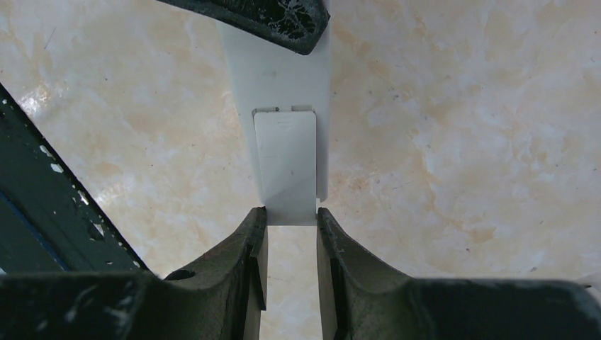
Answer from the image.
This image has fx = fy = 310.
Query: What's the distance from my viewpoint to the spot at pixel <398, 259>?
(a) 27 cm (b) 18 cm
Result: (a)
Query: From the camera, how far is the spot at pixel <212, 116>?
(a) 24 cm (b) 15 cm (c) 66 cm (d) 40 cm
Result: (a)
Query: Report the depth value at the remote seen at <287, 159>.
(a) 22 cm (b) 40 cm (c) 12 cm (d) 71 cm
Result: (c)
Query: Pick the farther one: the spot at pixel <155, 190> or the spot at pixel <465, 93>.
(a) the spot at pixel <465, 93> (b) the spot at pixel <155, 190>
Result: (b)
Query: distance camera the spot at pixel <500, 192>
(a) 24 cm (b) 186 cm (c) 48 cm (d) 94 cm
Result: (a)
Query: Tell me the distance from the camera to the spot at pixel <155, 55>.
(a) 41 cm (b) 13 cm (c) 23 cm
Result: (c)
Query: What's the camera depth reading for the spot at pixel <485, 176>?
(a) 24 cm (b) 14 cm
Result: (a)
